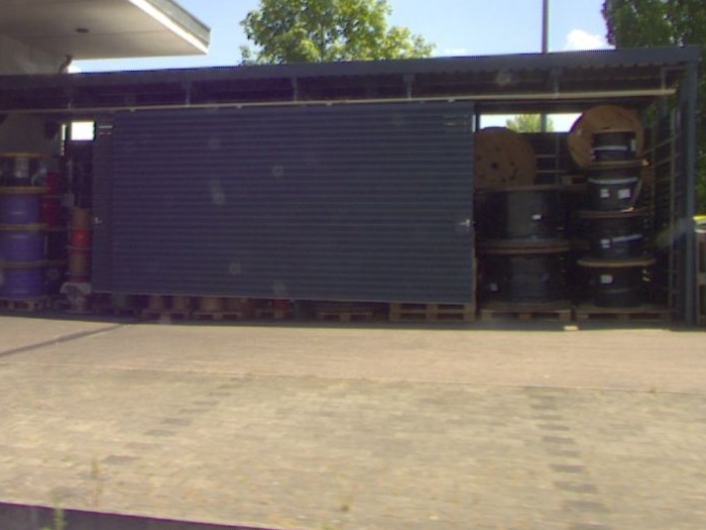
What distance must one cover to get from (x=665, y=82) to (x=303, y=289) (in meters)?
6.16

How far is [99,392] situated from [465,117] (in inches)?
310

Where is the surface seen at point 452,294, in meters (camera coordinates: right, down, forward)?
(1.31, 0.39, 14.45)

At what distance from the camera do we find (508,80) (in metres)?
15.3

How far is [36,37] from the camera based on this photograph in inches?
668

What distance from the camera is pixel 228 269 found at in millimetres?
14850

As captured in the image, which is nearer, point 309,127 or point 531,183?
point 309,127

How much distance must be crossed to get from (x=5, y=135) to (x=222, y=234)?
4850 millimetres

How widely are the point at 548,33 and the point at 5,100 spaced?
1040 centimetres

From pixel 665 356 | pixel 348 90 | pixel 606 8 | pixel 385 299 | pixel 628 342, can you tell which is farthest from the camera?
pixel 606 8

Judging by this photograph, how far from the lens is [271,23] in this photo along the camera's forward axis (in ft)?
75.5

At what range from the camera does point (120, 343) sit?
38.0 ft

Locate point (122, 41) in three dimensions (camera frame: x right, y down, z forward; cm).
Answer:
(-415, -389, 1747)

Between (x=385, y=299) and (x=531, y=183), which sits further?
(x=531, y=183)

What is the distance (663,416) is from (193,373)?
392cm

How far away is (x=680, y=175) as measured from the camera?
50.9 feet

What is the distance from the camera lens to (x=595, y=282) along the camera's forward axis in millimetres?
15867

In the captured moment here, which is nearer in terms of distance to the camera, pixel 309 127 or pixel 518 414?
pixel 518 414

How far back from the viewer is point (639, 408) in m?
8.21

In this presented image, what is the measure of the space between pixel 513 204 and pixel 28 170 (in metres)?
7.64

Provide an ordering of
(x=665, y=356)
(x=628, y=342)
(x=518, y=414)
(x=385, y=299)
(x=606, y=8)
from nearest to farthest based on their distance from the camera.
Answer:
(x=518, y=414) < (x=665, y=356) < (x=628, y=342) < (x=385, y=299) < (x=606, y=8)

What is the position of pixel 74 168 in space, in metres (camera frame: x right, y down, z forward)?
(-5.18, -1.73, 17.93)

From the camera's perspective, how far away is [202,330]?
1356 cm
